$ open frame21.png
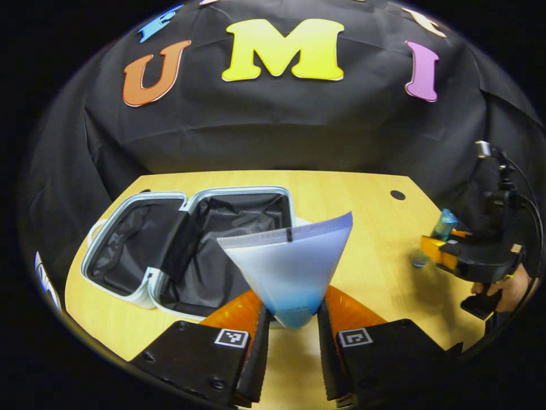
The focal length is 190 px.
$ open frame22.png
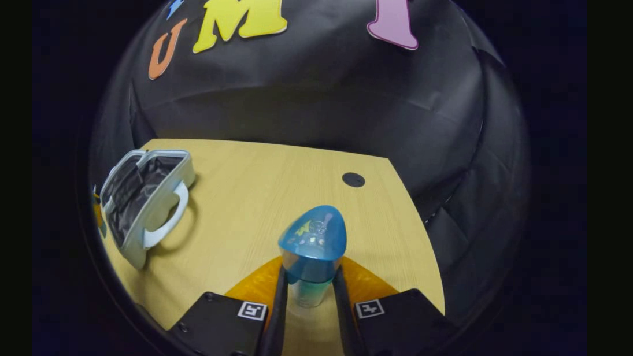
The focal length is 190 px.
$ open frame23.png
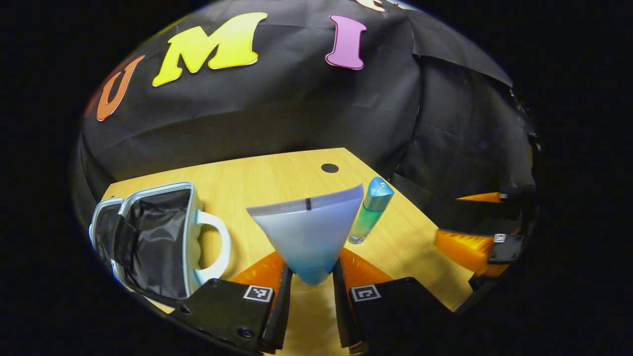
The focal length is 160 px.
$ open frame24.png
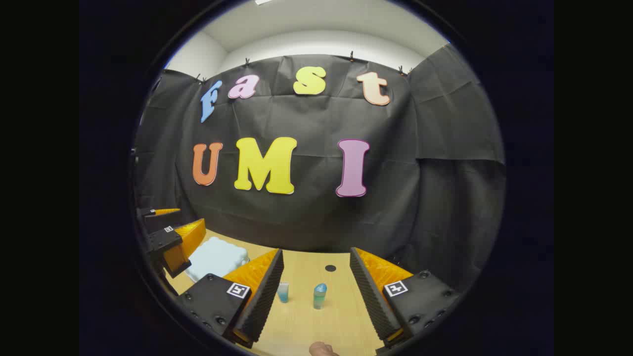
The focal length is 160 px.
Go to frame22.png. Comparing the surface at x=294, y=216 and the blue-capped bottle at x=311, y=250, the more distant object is the surface at x=294, y=216.
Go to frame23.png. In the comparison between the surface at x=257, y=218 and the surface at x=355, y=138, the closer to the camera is the surface at x=257, y=218.
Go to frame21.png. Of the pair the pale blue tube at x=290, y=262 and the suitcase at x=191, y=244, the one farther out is the suitcase.
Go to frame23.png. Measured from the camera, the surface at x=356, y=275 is 3.4 in away.
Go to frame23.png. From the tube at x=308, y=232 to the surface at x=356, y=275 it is 2.2 in.
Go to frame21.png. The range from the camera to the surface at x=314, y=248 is 2.6 in.
